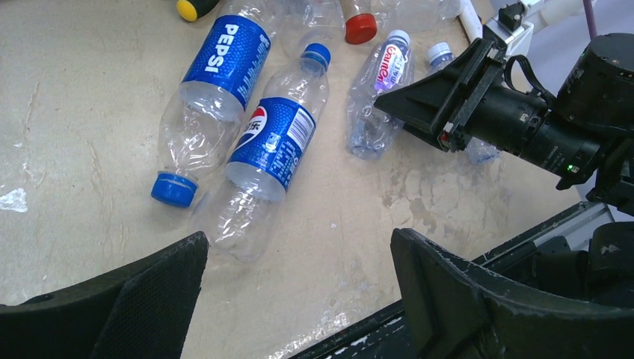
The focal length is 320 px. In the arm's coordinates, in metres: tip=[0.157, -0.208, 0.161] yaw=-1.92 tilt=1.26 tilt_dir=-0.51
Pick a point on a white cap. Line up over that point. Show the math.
White cap: pixel (397, 34)
Spot straight below the gripper: (245, 262)
Offset right in the picture: about 0.168 m
Offset up in the picture: about 0.295 m
Picture right, in the arm's axes = (cos(yaw), sin(yaw)) = (cos(-1.92), sin(-1.92)) = (-0.342, -0.940)
Picture up, in the arm's axes = (-sin(yaw), cos(yaw)) = (0.940, -0.342)
Move = offset right * picture right + offset up * picture up = 0.168 * (-0.342, -0.940) + 0.295 * (0.940, -0.342) = (0.220, -0.259) m
New position = tip + move = (0.157, -0.208) + (0.220, -0.259) = (0.377, -0.467) m
Length of the move = sqrt(0.220^2 + (-0.259)^2) = 0.340 m
Lined up before moving (within 0.02 m)? 0.340 >= 0.02, so no
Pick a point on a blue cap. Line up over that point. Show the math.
Blue cap: pixel (175, 188)
Spot straight below the gripper: (245, 262)
Offset right in the picture: about -0.056 m
Offset up in the picture: about 0.052 m
Picture right, in the arm's axes = (cos(yaw), sin(yaw)) = (cos(-1.92), sin(-1.92)) = (-0.342, -0.940)
Picture up, in the arm's axes = (-sin(yaw), cos(yaw)) = (0.940, -0.342)
Move = offset right * picture right + offset up * picture up = -0.056 * (-0.342, -0.940) + 0.052 * (0.940, -0.342) = (0.068, 0.035) m
New position = tip + move = (0.157, -0.208) + (0.068, 0.035) = (0.225, -0.173) m
Length of the move = sqrt(0.068^2 + 0.035^2) = 0.076 m
Lined up before moving (within 0.02 m)? 0.076 >= 0.02, so no
